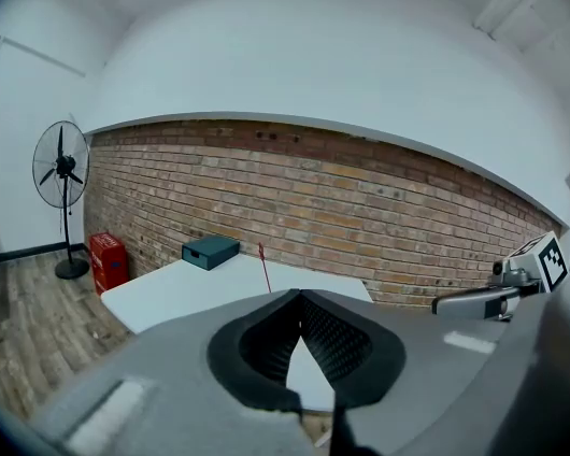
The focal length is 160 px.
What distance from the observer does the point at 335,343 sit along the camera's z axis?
0.070 m

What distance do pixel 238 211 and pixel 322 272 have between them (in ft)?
1.710

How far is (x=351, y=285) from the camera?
2.259 ft

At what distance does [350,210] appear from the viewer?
0.714 m

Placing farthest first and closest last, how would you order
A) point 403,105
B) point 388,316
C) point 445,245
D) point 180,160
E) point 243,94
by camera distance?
1. point 180,160
2. point 445,245
3. point 243,94
4. point 403,105
5. point 388,316

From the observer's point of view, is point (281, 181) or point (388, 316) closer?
point (388, 316)

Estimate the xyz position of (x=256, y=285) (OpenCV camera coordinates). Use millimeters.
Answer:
(-105, 212, 584)

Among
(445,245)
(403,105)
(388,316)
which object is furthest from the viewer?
(445,245)

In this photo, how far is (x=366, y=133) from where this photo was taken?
0.577m

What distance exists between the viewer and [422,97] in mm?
441

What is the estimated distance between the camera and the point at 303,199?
74.6cm

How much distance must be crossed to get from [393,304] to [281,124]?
1.116 m

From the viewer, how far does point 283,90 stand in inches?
21.81

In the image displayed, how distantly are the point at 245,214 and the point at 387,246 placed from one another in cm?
72.2

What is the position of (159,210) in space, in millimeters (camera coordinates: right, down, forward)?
(-822, -101, 922)

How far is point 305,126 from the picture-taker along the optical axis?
2.266ft

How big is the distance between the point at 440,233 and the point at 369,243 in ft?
1.346

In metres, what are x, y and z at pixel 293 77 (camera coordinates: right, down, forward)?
(0.026, -0.649, 0.536)

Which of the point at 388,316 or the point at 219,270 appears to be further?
the point at 219,270

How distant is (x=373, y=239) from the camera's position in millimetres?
711

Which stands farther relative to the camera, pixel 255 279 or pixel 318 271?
pixel 318 271

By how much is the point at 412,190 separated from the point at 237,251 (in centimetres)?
92.0

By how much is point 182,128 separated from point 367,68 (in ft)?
3.506
